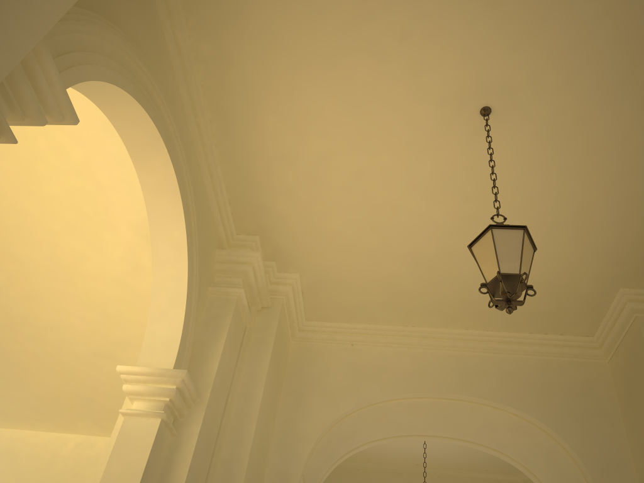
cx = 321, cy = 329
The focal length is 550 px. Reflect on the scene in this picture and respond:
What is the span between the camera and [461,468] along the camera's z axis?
37.2ft

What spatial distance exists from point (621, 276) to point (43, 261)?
7.77 meters

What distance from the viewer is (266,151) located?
5.93 meters

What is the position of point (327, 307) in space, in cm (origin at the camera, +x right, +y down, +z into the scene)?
(9, -32, 784)

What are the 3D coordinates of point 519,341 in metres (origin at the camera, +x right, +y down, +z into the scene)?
(2.78, 0.17, 7.77)

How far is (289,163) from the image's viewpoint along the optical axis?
6.02 meters

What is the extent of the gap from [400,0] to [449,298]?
3786 millimetres

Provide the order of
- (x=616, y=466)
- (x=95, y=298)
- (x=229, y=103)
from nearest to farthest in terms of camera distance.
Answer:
1. (x=229, y=103)
2. (x=616, y=466)
3. (x=95, y=298)

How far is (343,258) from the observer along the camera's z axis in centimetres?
704

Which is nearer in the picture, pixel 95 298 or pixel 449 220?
pixel 449 220

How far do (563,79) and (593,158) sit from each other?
965 mm

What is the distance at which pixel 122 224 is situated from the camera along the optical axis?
7179 millimetres

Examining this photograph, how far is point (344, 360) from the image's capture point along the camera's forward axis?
7.91 m

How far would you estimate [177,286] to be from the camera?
552 centimetres

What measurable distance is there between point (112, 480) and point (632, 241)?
602 centimetres

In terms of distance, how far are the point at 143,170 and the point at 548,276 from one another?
4.89 m

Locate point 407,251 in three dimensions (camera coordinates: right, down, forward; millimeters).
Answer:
(1057, -961, 6829)

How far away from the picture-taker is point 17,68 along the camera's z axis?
9.01 feet

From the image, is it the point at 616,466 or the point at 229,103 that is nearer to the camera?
the point at 229,103

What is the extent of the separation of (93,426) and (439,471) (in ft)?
24.8

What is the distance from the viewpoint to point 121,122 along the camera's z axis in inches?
180

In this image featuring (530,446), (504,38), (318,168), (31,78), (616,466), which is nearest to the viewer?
(31,78)

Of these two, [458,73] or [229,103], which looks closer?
[458,73]
